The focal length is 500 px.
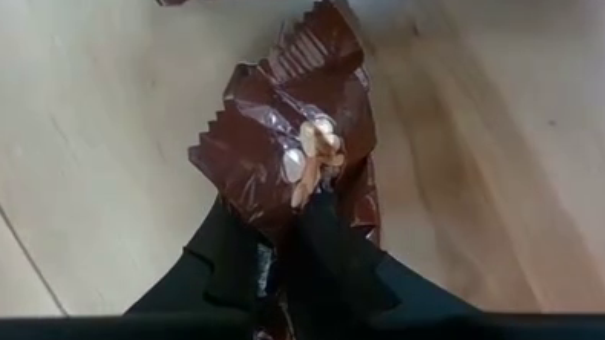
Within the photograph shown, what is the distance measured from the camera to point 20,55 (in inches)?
4.73

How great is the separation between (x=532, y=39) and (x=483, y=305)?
5.8cm

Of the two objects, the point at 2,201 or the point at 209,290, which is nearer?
the point at 209,290

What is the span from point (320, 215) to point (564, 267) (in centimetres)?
5.4

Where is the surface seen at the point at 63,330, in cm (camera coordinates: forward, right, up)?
(3.4, -1.7, -1.1)

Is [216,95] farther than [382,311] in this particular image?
Yes

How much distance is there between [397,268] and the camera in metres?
0.075

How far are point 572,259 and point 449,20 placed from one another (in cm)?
5.4

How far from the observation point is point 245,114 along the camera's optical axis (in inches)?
3.50

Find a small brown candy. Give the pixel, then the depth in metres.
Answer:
(288, 144), 0.089 metres

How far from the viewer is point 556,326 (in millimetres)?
39

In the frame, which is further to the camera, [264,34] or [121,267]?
[121,267]

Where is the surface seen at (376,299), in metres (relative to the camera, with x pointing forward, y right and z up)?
(0.066, 0.009, -0.016)

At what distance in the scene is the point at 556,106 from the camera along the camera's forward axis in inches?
3.84

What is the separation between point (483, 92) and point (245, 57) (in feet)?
0.158

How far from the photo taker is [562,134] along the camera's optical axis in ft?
0.325

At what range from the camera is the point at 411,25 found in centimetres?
9.7

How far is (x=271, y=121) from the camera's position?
8.9cm
